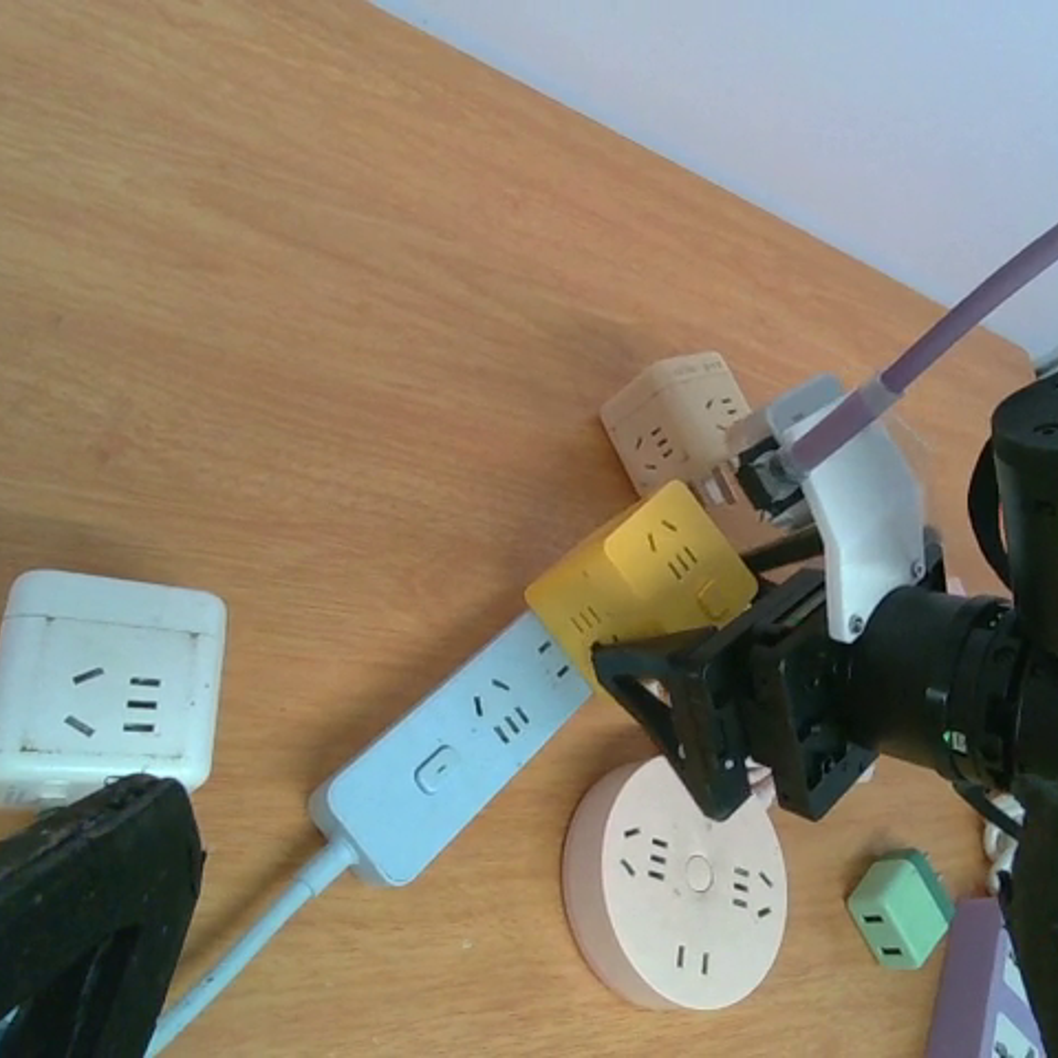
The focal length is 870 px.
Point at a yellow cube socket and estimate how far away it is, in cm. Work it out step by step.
Position in the image: (657, 571)
Edge pixels: (565, 648), (720, 532)
Size in the image = √((720 - 565)² + (648 - 532)²) = 194 px
Physical size ≈ 8.0 cm
Depth = focal length × physical size / size in the image = 870 × 8.0 / 194 = 35.9 cm
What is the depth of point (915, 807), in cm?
49.4
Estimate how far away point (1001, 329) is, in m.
0.85
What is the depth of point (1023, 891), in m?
0.09
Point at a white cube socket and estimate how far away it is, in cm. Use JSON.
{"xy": [104, 673], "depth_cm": 23.3}
